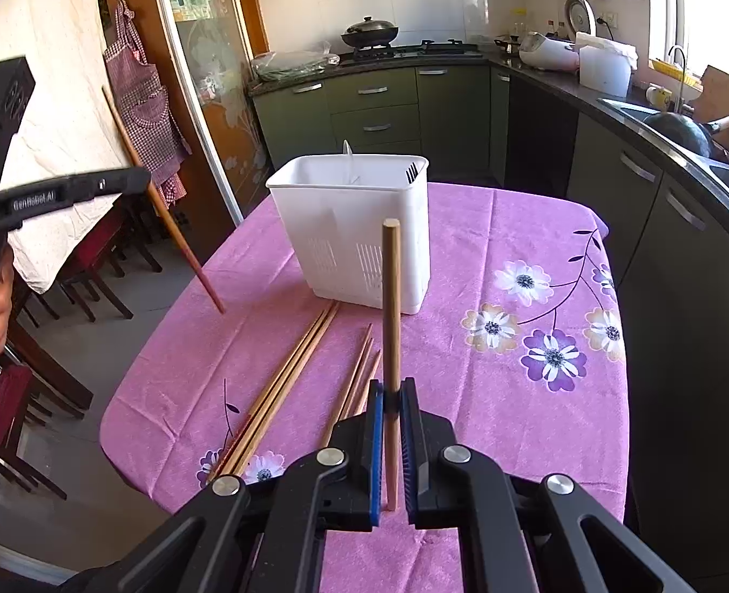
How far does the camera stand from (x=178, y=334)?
1.323ft

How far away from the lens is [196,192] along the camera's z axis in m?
1.335

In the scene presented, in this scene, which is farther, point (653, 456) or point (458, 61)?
point (458, 61)

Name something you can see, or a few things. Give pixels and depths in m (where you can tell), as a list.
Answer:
- lighter wooden chopstick (391,301)
- pink flowered tablecloth (497,387): 0.282 m
- holder (356,236): 0.294 m

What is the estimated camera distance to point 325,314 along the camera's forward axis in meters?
0.377

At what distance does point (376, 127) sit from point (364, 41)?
532 millimetres

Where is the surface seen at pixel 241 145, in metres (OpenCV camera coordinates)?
(-0.622, -0.752, 1.462)

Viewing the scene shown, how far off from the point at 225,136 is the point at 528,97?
1.317 metres

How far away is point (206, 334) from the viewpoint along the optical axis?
1.292 ft

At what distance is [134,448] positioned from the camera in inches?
11.46

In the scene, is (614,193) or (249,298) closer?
(249,298)

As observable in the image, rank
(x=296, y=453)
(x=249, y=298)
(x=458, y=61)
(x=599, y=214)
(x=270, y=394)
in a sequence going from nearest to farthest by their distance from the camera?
(x=296, y=453) → (x=270, y=394) → (x=249, y=298) → (x=599, y=214) → (x=458, y=61)

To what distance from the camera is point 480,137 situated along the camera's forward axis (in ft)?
5.466

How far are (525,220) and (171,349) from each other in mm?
527

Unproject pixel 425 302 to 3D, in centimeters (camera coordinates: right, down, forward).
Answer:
(6.8, 0.7, 36.7)

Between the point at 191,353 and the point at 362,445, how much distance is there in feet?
1.201

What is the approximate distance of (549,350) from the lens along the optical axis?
295 mm

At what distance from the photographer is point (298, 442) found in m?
0.280
